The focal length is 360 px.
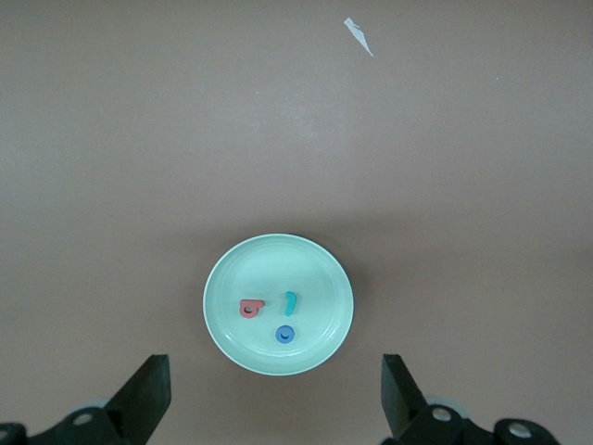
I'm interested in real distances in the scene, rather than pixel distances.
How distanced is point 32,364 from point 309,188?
1.541ft

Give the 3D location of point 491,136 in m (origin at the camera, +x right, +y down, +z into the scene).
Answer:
(0.247, -0.116, 0.459)

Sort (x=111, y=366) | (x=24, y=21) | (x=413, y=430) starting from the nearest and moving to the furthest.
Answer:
(x=413, y=430)
(x=24, y=21)
(x=111, y=366)

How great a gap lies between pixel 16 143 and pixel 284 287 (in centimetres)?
39.7

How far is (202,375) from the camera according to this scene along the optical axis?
0.515 m

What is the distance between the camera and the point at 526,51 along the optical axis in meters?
0.441

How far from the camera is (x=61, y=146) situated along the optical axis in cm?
46.1

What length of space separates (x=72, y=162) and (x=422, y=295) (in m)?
0.499

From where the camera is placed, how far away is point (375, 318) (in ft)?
1.640

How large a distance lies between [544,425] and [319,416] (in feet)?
1.095

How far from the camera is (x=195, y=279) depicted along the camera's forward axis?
0.491 meters

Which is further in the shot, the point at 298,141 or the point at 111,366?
the point at 111,366

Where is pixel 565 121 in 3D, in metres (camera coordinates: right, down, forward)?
(0.341, -0.134, 0.456)

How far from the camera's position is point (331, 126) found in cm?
45.7

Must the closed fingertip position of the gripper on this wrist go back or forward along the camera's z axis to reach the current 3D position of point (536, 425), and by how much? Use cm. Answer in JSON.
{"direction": "back", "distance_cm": 6.9}

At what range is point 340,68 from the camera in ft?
1.462

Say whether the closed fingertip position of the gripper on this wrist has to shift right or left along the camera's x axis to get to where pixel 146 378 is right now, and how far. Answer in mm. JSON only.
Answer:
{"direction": "left", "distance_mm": 44}

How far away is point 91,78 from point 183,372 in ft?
1.354

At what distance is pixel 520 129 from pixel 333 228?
0.891ft

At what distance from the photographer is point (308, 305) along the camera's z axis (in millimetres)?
492

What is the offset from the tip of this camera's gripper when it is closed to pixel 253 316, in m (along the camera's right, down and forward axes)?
(-0.052, 0.060, 0.325)

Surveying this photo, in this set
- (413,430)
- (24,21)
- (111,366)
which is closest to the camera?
(413,430)

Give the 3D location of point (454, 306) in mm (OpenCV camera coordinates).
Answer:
(216, 111, 497)

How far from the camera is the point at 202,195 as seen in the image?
0.472 metres

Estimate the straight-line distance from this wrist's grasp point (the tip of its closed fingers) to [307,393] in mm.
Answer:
399

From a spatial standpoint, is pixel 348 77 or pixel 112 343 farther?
pixel 112 343

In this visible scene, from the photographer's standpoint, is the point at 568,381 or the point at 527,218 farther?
the point at 568,381
